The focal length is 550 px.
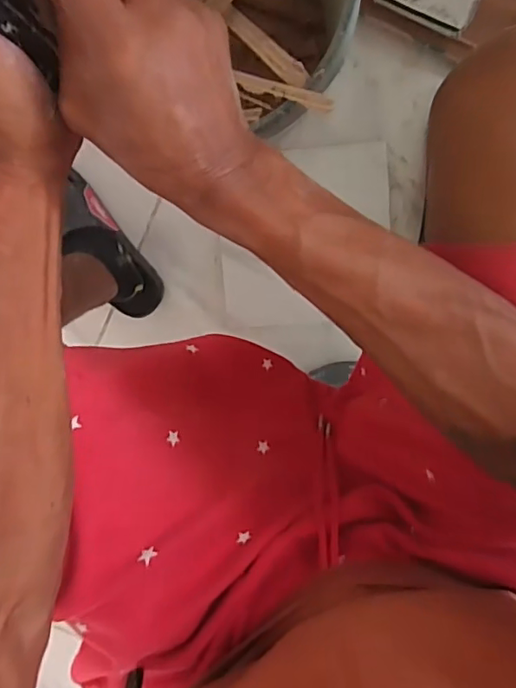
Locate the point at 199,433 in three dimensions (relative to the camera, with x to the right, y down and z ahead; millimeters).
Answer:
(-45, 67, 441)

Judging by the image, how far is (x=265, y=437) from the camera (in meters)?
0.477

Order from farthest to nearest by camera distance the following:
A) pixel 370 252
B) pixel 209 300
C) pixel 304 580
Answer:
pixel 209 300 > pixel 304 580 > pixel 370 252

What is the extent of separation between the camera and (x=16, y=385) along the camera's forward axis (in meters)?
0.286

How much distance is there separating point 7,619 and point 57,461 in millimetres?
76

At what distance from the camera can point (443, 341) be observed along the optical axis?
262 millimetres

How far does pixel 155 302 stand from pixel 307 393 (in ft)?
1.148

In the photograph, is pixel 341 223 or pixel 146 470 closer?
pixel 341 223

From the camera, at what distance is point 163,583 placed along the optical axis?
1.261 feet

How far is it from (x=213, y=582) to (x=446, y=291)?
0.264 m

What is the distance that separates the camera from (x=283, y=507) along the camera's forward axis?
43.8 cm

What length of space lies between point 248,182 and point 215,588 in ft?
0.932

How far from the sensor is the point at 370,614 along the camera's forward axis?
312mm

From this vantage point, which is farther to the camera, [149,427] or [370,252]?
[149,427]

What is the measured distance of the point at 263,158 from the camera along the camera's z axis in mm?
264

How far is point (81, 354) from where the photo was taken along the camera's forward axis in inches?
14.81

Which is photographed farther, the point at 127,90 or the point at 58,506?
the point at 58,506

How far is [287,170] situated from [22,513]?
220 millimetres

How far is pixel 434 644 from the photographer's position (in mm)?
278

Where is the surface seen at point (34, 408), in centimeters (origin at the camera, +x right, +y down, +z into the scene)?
(-11.5, 3.2, 29.5)

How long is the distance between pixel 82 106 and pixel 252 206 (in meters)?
0.088

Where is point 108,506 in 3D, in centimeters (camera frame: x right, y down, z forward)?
(-9.4, 10.1, 36.7)

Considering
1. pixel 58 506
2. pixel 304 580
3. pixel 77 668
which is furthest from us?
pixel 77 668
